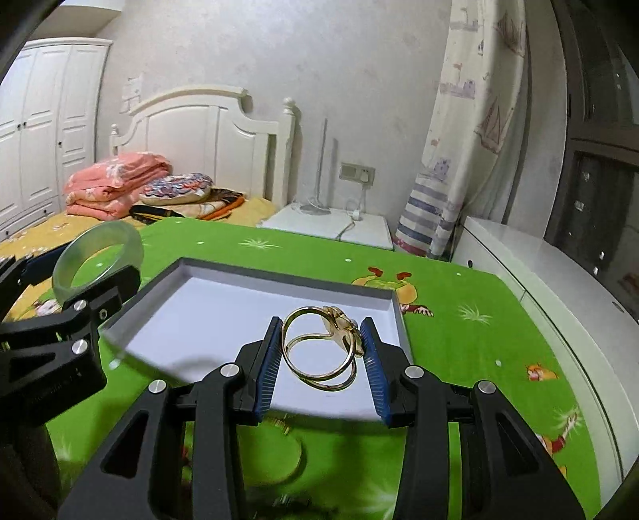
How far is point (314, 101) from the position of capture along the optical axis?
1032mm

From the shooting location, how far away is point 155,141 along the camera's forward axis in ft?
3.920

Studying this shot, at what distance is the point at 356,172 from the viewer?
1.167 metres

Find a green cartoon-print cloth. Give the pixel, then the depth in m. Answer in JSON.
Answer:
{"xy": [459, 340], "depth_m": 0.259}

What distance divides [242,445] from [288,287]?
0.192 metres

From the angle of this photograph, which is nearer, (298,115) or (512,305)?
(512,305)

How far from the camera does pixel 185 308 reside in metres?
0.254

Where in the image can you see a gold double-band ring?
(319, 380)

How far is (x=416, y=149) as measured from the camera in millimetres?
1055

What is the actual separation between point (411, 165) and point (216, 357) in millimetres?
1194

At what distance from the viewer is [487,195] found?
2.090ft

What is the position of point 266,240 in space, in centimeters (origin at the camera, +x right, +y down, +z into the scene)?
(-10.4, -4.5, 45.5)

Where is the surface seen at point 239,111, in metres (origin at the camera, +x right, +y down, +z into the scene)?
(-0.429, -0.805, 1.066)

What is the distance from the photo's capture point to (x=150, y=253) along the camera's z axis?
1.170 ft

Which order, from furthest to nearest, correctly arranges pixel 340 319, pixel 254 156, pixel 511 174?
pixel 254 156, pixel 511 174, pixel 340 319

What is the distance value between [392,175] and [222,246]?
99.0cm

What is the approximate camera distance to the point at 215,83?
40.60 inches

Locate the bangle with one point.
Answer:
(131, 244)

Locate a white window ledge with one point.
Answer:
(539, 272)

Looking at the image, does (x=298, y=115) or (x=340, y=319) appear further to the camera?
(x=298, y=115)

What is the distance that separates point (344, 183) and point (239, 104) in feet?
2.350
